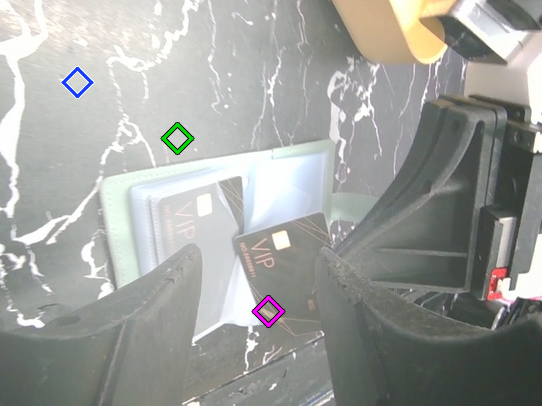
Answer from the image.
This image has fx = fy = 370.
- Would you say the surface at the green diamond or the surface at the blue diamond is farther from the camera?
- the surface at the green diamond
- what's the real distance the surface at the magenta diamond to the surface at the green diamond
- 12.0 centimetres
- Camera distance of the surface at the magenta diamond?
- 23.0 centimetres
